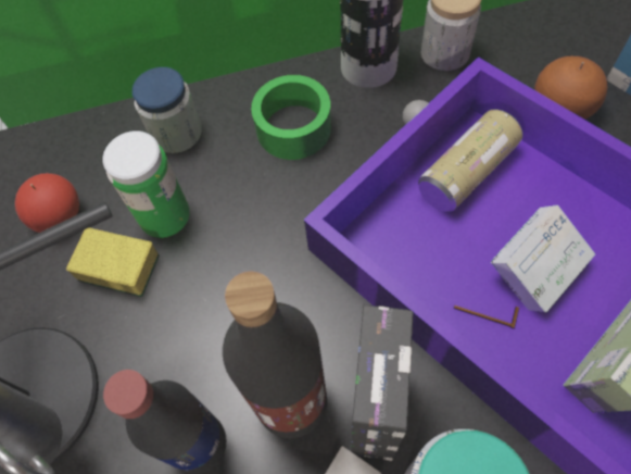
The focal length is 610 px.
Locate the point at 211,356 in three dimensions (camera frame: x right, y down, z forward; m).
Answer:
(-0.114, 0.129, 0.661)

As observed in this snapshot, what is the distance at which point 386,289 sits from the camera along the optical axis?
609 mm

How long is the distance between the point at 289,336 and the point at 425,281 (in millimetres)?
294

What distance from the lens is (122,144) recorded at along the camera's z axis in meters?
0.625

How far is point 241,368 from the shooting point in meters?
0.441

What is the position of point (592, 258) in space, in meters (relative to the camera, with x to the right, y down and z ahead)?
(0.304, 0.023, 0.689)

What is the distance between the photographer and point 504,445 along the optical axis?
18.39 inches

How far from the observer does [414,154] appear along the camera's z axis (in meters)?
0.740

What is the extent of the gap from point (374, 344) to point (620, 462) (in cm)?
29.8

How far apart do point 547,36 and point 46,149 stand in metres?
0.703

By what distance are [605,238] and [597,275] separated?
0.048 meters

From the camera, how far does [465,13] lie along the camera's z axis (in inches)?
28.77

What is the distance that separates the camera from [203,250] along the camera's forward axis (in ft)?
2.358

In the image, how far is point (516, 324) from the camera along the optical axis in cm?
66.0

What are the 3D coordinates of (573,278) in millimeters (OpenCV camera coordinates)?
(270, 43, 656)

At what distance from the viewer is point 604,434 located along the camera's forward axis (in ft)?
1.995
